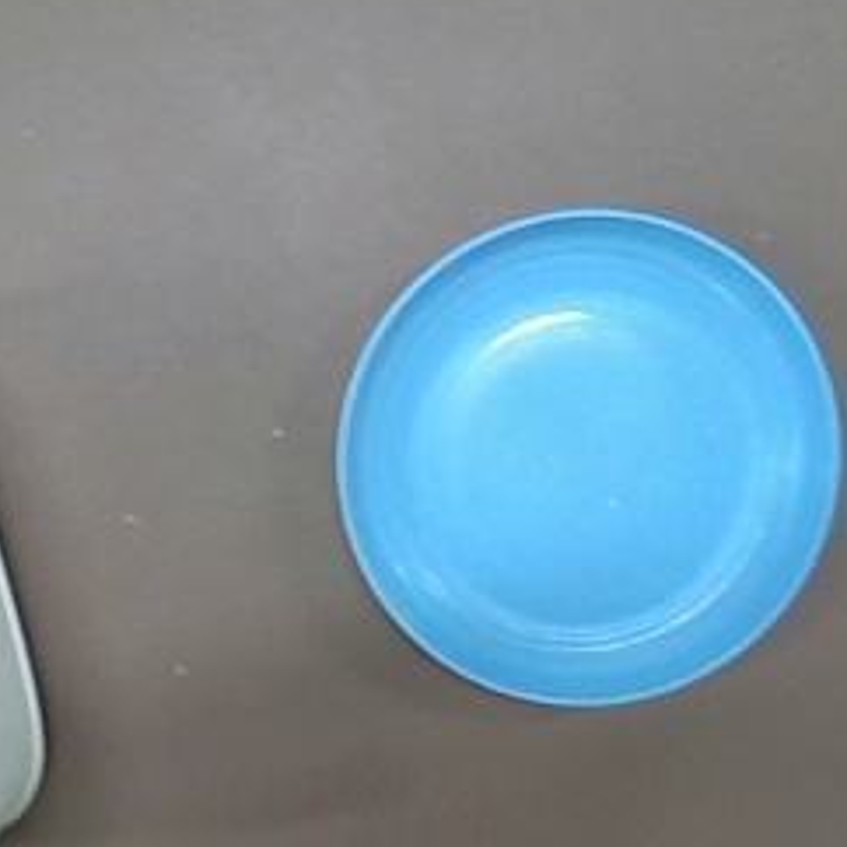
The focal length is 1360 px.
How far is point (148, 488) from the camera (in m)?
0.577
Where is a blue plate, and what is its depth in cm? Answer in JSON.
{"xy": [589, 449], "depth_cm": 55.7}
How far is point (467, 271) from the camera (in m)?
0.540
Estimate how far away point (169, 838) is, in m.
0.598
